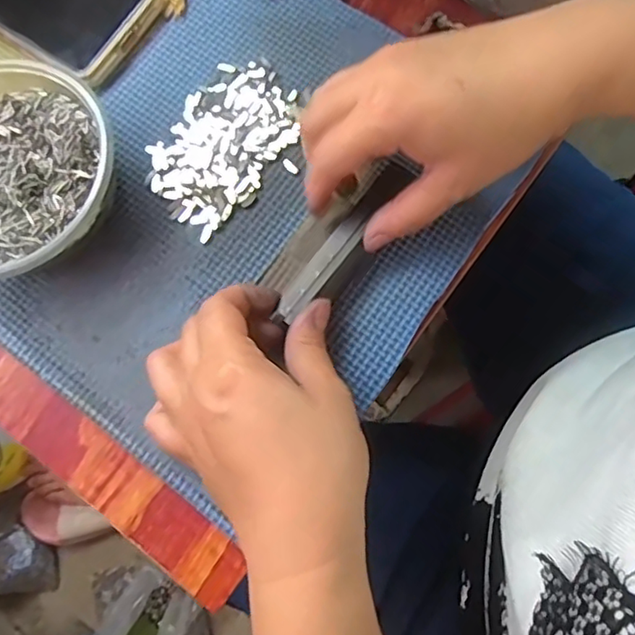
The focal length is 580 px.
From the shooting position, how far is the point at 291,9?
1.126 ft

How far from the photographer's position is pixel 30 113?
31.1 cm

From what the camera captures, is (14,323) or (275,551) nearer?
(275,551)

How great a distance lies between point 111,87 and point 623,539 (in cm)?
34.6

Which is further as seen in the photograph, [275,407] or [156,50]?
[156,50]

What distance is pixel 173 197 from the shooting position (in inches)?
12.78

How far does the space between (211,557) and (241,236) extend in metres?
0.164

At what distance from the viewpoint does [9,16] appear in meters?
0.351

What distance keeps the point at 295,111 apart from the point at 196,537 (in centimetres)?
23.3

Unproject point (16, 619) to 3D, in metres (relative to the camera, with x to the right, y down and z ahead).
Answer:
(-0.456, 0.460, 0.954)

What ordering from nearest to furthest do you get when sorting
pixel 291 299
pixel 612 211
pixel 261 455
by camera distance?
1. pixel 261 455
2. pixel 291 299
3. pixel 612 211

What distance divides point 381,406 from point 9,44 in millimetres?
796

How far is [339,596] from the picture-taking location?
0.724 ft

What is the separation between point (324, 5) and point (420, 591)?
0.385 metres

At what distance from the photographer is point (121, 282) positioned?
32.2 cm

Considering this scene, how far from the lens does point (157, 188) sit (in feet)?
1.074

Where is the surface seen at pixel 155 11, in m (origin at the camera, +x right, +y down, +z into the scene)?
(-0.097, -0.185, 0.347)

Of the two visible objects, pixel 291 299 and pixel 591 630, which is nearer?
pixel 591 630

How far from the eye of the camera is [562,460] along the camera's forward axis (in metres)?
0.288

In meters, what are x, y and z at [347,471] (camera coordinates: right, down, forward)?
(0.013, 0.062, 0.236)

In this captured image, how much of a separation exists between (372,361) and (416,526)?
7.01 inches

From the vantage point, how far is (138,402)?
1.020 ft

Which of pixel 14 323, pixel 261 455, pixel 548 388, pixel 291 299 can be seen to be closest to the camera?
pixel 261 455
